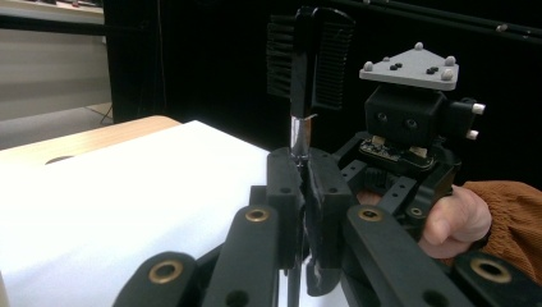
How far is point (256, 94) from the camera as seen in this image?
1.175 meters

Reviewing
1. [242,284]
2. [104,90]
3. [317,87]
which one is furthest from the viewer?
[104,90]

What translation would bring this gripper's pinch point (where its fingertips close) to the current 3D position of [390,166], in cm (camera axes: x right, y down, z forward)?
(7.1, 0.3, 7.5)

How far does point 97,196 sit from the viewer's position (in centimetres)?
32.1

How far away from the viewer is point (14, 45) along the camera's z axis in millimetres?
1137

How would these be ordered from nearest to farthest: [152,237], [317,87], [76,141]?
[317,87] → [152,237] → [76,141]

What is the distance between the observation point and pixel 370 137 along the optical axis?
0.216 metres

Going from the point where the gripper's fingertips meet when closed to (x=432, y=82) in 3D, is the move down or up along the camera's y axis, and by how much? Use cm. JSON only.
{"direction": "up", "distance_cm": 4.7}

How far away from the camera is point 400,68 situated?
0.576 feet

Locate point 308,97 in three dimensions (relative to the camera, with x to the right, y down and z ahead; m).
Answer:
(0.012, -0.018, 0.090)

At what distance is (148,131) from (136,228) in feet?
0.955

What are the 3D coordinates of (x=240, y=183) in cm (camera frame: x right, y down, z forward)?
(-4.3, 4.5, 41.1)

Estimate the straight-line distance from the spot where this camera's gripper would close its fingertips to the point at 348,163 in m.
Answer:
0.102

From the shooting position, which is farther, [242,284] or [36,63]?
[36,63]

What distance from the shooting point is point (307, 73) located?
0.087m

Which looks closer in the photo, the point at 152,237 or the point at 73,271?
the point at 73,271

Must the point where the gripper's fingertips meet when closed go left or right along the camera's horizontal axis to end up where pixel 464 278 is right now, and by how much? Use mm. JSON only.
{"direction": "right", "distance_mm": 25}

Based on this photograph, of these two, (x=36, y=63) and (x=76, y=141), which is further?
(x=36, y=63)

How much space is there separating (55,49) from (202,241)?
1.461m

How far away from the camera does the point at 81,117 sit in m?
1.730

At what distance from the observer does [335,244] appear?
0.077 metres

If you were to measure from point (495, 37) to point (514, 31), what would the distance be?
4.3 centimetres

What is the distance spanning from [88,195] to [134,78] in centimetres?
111.3

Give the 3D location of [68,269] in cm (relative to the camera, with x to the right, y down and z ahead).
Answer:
(-17.3, 9.9, 23.5)

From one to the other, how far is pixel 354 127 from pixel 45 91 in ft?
4.660

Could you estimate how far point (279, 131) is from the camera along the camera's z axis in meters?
1.173

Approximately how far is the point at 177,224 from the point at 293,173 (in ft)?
0.848
